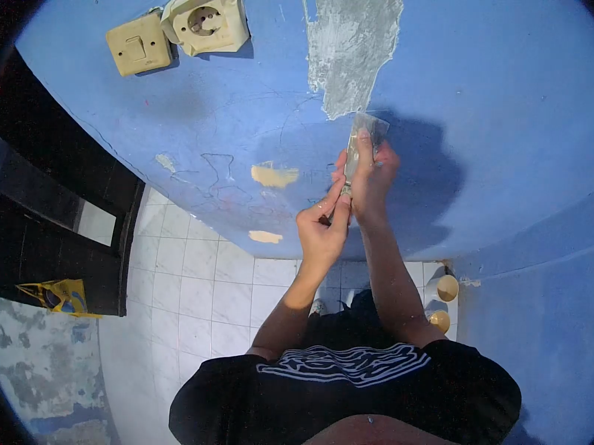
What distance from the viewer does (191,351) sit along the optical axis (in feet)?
4.570

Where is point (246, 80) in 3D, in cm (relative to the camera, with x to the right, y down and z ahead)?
(-6.8, -18.3, 24.8)

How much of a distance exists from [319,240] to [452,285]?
1420 millimetres

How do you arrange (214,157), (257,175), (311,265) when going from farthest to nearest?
(257,175) → (214,157) → (311,265)

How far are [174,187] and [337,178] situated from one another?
463 mm

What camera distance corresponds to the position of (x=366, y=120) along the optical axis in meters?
0.296

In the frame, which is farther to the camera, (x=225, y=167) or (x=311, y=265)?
(x=225, y=167)

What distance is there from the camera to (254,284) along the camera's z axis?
1.578 meters

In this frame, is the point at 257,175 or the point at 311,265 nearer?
the point at 311,265

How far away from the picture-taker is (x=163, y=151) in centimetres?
39.8

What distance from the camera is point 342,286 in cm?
150.6

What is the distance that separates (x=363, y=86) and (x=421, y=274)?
1597 millimetres

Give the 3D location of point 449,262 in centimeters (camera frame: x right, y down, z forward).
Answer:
(114.3, 29.8, 141.5)

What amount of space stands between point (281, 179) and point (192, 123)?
9.62 inches

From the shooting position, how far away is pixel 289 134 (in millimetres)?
360

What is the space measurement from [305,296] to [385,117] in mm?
300

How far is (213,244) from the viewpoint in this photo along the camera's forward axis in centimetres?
174.8

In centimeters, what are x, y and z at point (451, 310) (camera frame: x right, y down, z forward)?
(119.4, 68.8, 137.9)

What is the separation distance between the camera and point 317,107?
0.293 meters

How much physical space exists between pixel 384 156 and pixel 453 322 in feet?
5.754

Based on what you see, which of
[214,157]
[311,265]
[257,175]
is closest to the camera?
[311,265]

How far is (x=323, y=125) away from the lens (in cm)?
33.4
